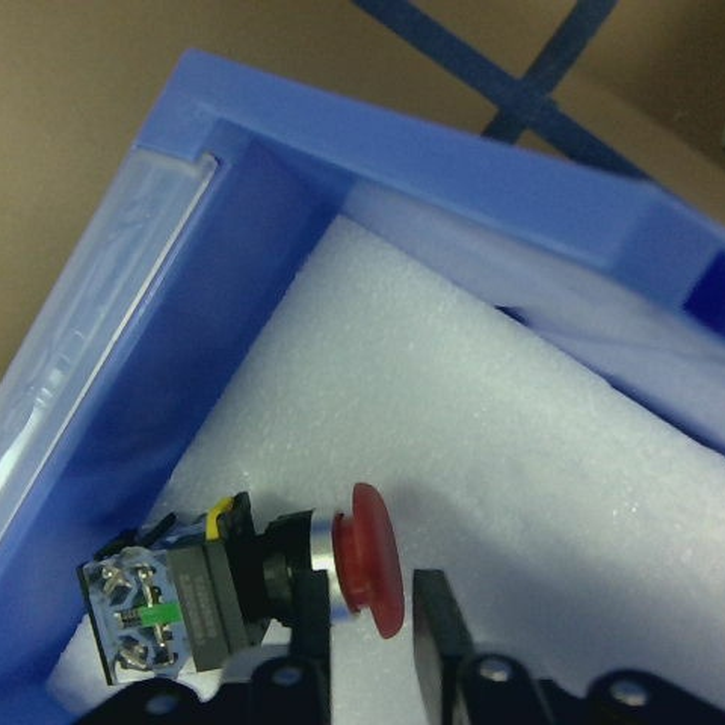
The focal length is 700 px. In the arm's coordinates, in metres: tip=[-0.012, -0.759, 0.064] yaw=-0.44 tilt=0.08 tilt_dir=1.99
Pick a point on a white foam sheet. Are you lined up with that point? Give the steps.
White foam sheet: at (598, 542)
Where the gripper would land: (369, 600)
Gap right in the image ≈ 0.065 m
Gap up in the image ≈ 0.004 m
Image right, in the arm's axes = (cos(yaw), sin(yaw)) = (cos(-0.44), sin(-0.44)) = (0.905, -0.426)
Image up, in the arm's axes = (-sin(yaw), cos(yaw)) = (0.426, 0.905)
Move = gap right · image right + gap up · image up = 0.065 · (0.905, -0.426) + 0.004 · (0.426, 0.905) = (0.061, -0.024) m
Target = tip + move = (-0.012, -0.759) + (0.061, -0.024) = (0.049, -0.783) m
Distance to move = √(0.061² + (-0.024)²) = 0.066 m
Lined up (within 0.02 m)? 0.066 ≥ 0.02, so no
